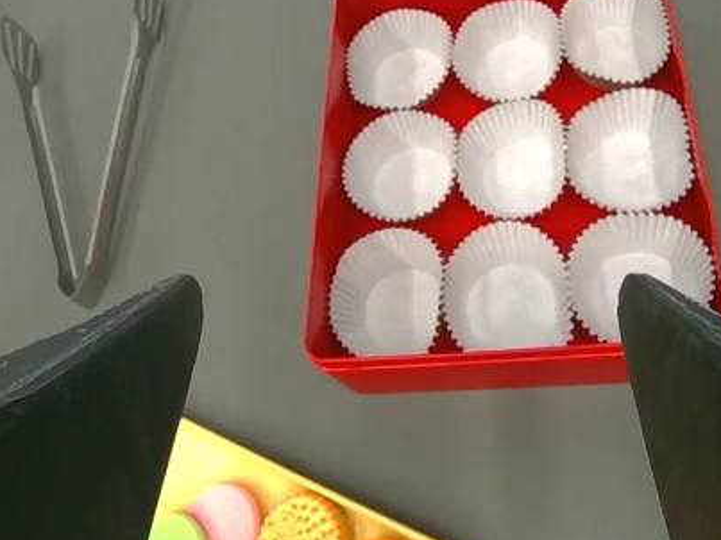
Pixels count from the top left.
(1) Does the orange cookie at (305,530) appear on the left or right relative to the tool tip?
Solution: left
(2) My fingers vs the tray at (204,458): how far apart, left to right?
Solution: left by 11.8 cm
(3) Distance from the jaw tips to the orange cookie at (305,530) along the approach axis?
Solution: 1.4 cm
(4) What's the along-axis gap between the gripper tips and the tray at (204,458)?
Solution: 5.6 cm
